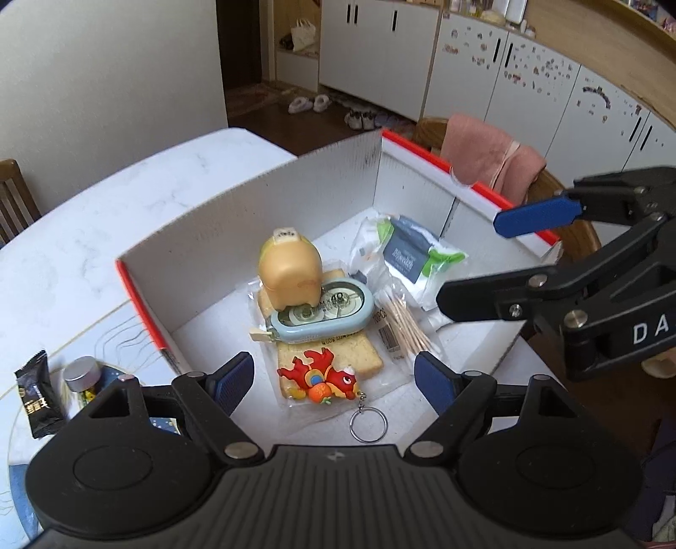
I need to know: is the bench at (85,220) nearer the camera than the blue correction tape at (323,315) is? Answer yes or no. No.
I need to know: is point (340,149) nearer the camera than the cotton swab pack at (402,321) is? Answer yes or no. No.
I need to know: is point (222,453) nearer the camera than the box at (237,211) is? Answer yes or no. Yes.
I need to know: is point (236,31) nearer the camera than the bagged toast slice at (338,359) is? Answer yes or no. No.
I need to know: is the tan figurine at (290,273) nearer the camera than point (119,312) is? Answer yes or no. Yes.
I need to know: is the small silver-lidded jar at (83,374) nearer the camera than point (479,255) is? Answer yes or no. Yes.
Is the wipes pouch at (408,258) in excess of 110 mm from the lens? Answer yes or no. Yes.
